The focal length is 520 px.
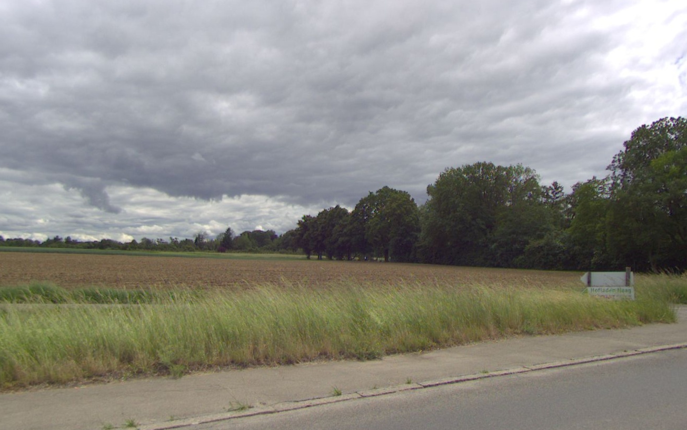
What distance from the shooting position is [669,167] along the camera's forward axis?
3238 inches

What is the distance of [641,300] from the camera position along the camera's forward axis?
1336 cm

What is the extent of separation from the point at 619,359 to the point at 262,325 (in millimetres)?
5294

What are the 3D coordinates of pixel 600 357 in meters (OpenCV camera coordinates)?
(3.81, 2.04, 7.92)

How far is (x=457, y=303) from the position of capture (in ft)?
32.4

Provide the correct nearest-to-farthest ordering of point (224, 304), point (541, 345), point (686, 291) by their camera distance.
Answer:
point (224, 304)
point (541, 345)
point (686, 291)

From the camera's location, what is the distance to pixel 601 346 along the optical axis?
28.9ft

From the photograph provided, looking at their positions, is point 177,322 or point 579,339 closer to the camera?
point 177,322

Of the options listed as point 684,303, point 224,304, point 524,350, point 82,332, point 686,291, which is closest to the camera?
point 82,332

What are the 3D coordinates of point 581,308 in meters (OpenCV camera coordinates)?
(5.24, 1.98, 11.80)

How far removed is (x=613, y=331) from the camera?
1054 centimetres

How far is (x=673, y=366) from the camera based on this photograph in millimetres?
7484

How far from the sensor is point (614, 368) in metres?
7.22

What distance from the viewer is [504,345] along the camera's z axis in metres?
8.64

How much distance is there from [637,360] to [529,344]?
1.53m

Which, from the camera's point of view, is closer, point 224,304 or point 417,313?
point 224,304

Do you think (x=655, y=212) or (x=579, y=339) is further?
(x=655, y=212)

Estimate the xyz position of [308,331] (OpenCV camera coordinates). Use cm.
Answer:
(-55, 172, 787)

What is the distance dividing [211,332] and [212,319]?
0.76ft

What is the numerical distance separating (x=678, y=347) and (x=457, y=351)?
384 cm

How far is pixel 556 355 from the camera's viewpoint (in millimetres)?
7974

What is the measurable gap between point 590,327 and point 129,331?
9.04 meters

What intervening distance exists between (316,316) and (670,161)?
3598 inches
